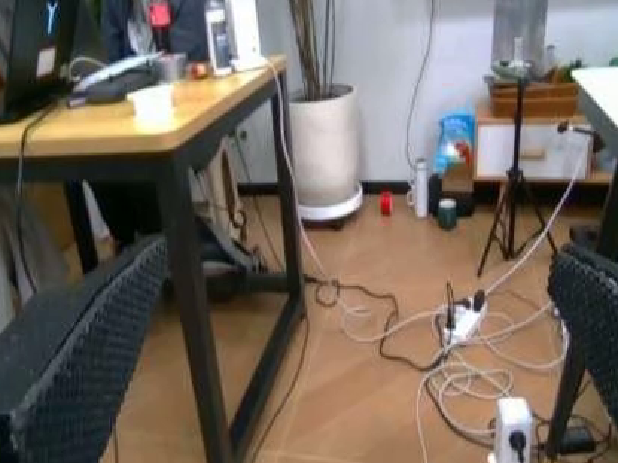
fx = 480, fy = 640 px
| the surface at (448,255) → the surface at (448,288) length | 0.28 m |
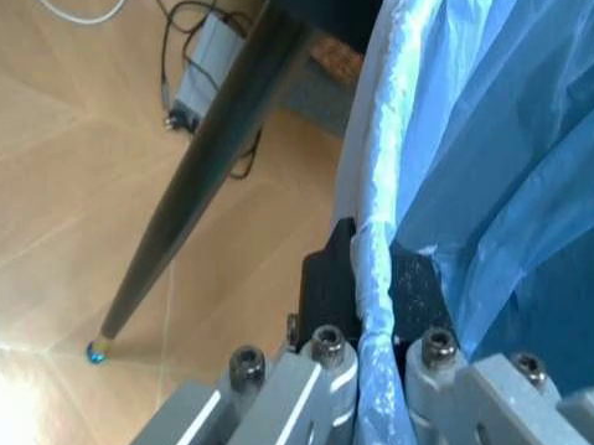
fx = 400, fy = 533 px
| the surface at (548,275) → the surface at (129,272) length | 0.51 m |
